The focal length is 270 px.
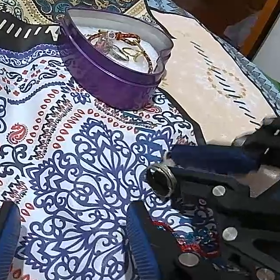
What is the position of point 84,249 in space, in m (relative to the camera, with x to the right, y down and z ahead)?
(-0.027, 0.057, 0.129)

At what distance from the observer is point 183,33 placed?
345 mm

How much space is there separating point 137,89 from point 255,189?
113 mm

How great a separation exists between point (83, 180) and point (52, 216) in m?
0.03

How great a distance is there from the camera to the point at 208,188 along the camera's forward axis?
14.4 cm

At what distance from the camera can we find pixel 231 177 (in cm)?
15.3

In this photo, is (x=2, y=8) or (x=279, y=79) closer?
(x=2, y=8)

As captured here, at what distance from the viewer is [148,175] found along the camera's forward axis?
0.16 metres

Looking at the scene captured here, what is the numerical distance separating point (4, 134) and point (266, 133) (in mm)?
172

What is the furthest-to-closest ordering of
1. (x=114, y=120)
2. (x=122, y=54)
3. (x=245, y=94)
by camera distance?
(x=245, y=94) > (x=122, y=54) > (x=114, y=120)

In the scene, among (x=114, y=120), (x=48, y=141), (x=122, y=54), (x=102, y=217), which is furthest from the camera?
(x=122, y=54)

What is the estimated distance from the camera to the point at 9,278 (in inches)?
4.22

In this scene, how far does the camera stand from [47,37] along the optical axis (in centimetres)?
22.4

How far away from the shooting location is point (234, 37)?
156.0cm

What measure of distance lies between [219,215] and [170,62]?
0.19 meters

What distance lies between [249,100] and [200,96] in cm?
7.6

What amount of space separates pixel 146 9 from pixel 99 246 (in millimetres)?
330

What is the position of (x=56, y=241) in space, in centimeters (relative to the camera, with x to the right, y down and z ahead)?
(-4.3, 5.5, 13.3)

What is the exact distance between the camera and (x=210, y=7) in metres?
1.96

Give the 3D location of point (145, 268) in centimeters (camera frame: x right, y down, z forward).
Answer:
(0.4, 4.3, 8.5)

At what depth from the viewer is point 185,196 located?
5.90 inches

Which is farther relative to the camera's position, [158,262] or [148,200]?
[148,200]
